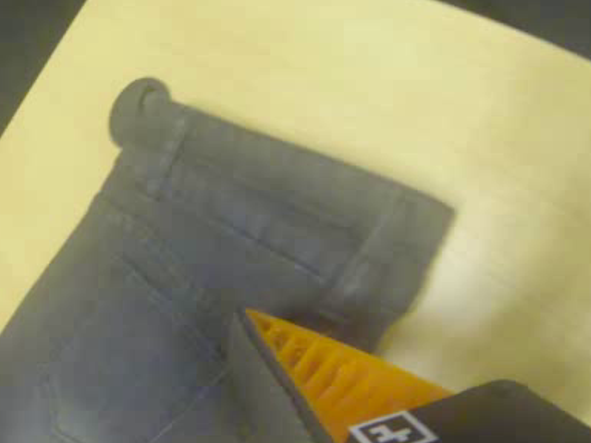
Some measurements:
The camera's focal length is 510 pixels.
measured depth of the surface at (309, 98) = 0.267 meters
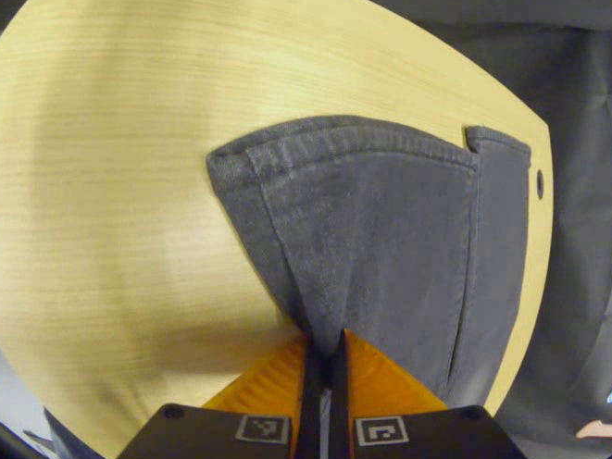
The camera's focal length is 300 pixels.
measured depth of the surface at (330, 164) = 0.154 meters
